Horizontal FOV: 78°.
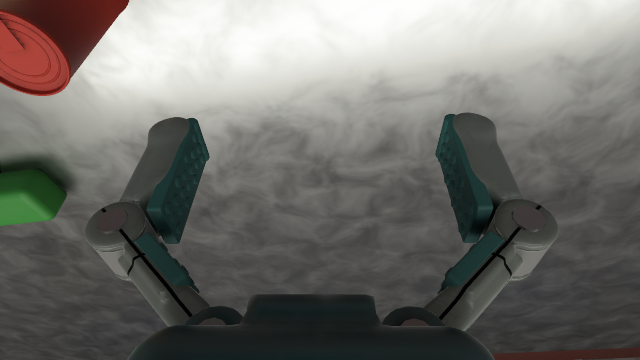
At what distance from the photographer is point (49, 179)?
0.513 metres

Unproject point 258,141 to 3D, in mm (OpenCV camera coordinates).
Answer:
(-73, -45, 470)

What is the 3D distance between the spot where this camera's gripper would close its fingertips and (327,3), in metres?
0.267

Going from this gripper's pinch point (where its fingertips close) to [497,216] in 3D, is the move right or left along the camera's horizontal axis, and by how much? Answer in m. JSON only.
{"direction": "right", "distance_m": 0.039}

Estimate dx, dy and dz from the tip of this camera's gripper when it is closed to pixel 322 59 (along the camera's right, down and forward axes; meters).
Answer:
(0.002, -0.104, 0.268)

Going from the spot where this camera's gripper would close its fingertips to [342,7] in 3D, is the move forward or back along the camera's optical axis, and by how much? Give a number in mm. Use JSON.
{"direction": "forward", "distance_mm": 230}

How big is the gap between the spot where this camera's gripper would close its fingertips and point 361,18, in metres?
0.273

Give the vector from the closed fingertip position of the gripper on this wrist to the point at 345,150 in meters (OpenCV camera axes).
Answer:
(0.030, -0.022, 0.359)

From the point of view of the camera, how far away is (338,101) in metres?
0.425

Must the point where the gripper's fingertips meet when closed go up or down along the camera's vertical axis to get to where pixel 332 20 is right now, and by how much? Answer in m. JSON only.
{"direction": "up", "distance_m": 0.130}

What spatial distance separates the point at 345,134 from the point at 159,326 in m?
0.703

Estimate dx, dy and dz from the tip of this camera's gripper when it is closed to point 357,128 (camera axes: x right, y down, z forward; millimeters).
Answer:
(42, -45, 333)

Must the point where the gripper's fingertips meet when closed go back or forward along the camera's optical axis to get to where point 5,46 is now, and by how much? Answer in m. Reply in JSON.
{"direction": "forward", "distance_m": 0.133}

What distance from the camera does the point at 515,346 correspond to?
94.8 cm

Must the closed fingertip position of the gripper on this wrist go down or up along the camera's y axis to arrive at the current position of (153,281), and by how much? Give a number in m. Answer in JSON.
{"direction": "down", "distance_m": 0.034}

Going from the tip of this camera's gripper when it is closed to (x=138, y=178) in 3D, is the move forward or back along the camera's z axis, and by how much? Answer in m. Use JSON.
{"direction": "back", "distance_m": 0.020}

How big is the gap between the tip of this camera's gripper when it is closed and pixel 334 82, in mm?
300

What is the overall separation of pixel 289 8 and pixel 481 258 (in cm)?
32.3

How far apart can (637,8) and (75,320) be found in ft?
3.549

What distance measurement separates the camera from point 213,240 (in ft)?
2.069
